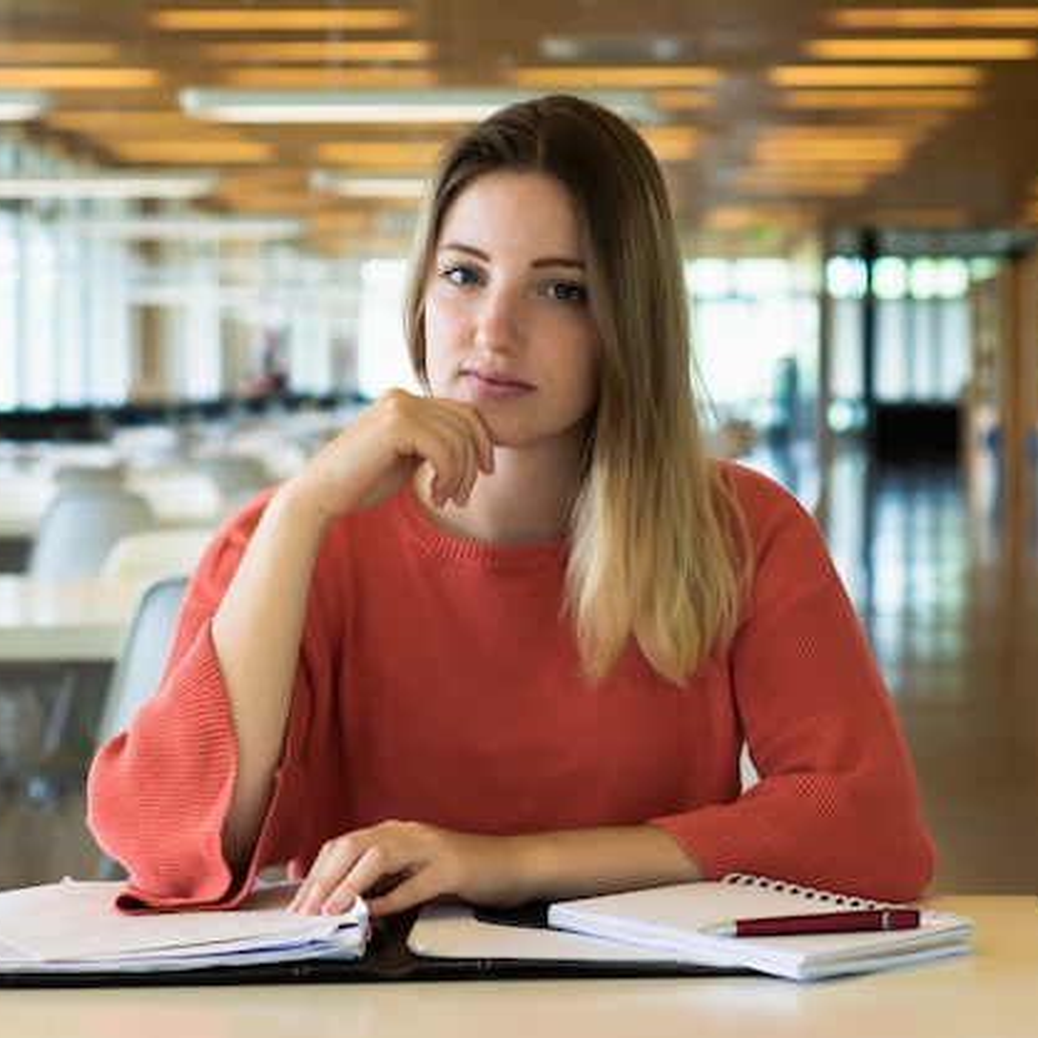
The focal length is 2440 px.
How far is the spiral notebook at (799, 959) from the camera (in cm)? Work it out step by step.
Endpoints: (548, 911), (971, 943)
True span ≈ 27.1 cm
Apparent span = √((971 − 548)² + (943 − 911)²) = 424 px
Distance from the camera = focal length × true span / apparent span = 2440 × 27.1 / 424 = 156.0 cm
